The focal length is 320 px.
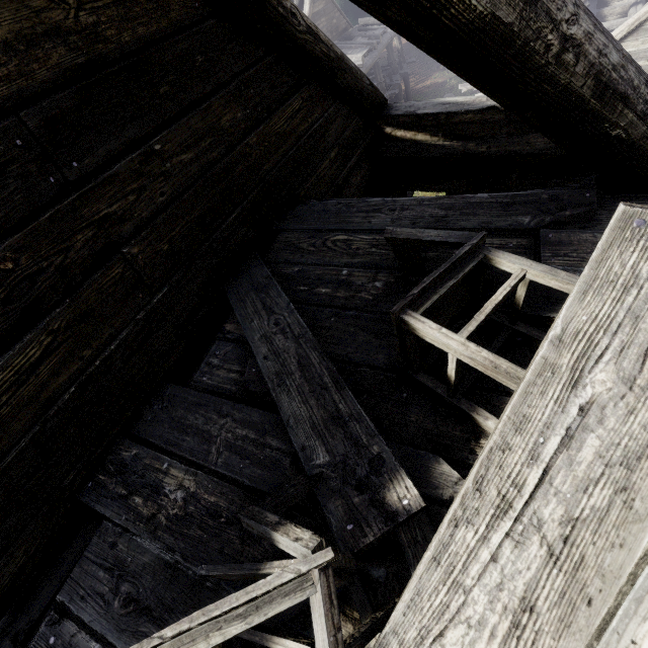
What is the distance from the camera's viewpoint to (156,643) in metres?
0.88

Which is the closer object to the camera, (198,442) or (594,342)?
(594,342)

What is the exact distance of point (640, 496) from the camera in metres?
0.75

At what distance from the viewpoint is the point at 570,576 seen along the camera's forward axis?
0.77m

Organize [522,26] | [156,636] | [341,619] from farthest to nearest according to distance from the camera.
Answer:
1. [522,26]
2. [341,619]
3. [156,636]

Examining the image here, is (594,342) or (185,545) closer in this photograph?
(594,342)

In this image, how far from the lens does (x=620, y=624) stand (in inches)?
26.4

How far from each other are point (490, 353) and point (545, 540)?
1.78 ft

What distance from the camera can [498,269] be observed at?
6.22 ft

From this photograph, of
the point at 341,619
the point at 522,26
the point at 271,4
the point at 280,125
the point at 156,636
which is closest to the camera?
the point at 156,636

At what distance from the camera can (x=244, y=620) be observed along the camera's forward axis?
0.91 metres

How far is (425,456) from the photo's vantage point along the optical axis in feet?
4.73

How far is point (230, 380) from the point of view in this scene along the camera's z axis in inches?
83.0

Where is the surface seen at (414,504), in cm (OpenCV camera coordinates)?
(35, 70, 126)

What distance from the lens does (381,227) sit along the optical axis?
8.42 ft

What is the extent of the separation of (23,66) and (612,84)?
109 inches

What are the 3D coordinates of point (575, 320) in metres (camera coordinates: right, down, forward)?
(0.73, -0.01, 0.94)

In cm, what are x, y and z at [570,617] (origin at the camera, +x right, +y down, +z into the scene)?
(57, 67, 75)

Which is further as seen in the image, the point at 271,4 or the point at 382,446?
the point at 271,4

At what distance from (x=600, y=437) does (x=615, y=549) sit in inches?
9.6

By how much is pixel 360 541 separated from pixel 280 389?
2.71ft

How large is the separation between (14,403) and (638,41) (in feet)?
62.7

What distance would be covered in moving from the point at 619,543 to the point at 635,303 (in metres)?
0.60
